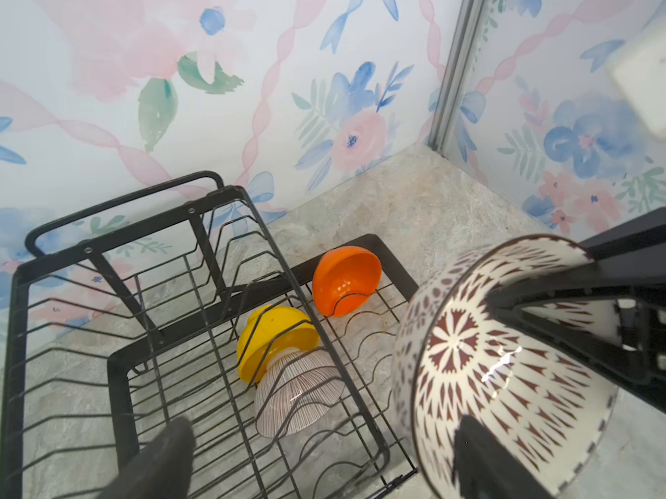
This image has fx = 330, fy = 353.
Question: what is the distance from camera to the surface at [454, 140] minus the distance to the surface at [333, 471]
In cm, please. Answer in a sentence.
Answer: Relative to the camera, the surface at [454, 140] is deeper than the surface at [333, 471] by 39.7 centimetres.

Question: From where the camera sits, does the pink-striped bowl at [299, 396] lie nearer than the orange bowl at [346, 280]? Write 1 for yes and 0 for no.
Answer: 1

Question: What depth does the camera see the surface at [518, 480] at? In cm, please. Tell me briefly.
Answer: The camera depth at the surface at [518, 480] is 7.0 centimetres.

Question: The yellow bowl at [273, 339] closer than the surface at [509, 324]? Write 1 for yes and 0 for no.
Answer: 0

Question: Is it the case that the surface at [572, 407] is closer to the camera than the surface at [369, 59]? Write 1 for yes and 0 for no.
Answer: 1

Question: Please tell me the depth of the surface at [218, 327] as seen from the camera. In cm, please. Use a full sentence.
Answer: The distance between the camera and the surface at [218, 327] comes out to 49.8 centimetres.

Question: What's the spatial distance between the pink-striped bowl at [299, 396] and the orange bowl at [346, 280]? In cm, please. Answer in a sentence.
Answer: A string stretched from the pink-striped bowl at [299, 396] to the orange bowl at [346, 280] would measure 16.6 centimetres.

